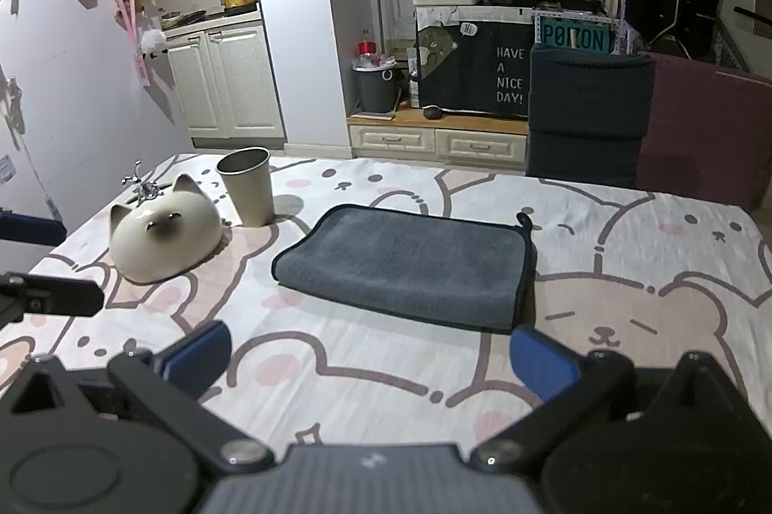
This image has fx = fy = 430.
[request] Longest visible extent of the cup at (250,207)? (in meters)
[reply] 0.123 m
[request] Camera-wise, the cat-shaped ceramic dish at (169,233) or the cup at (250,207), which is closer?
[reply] The cat-shaped ceramic dish
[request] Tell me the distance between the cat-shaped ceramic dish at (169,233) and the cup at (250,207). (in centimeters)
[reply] 13.3 cm
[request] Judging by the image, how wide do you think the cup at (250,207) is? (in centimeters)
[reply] 6.6 cm
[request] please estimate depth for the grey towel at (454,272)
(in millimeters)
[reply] 506 mm
